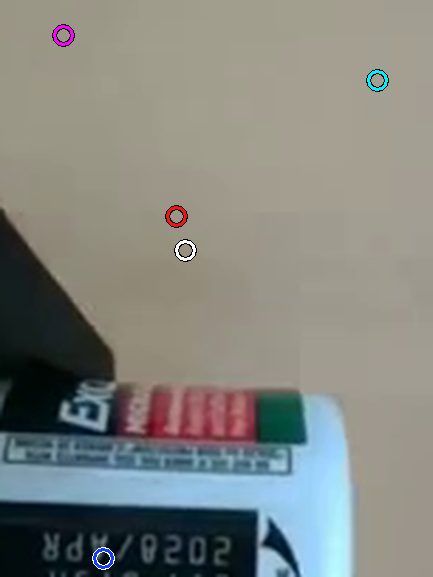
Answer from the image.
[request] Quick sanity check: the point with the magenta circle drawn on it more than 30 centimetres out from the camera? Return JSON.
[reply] {"answer": false}
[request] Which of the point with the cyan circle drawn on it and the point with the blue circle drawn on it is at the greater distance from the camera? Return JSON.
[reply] {"answer": "point with the cyan circle drawn on it"}
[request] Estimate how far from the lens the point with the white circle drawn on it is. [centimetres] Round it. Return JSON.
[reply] {"answer_cm": 16}
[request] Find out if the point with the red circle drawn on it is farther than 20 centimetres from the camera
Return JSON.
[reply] {"answer": false}
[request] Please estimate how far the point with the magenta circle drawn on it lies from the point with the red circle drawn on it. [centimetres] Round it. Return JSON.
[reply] {"answer_cm": 3}
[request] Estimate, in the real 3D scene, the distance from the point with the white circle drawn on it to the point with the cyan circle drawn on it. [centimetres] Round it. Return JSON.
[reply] {"answer_cm": 4}
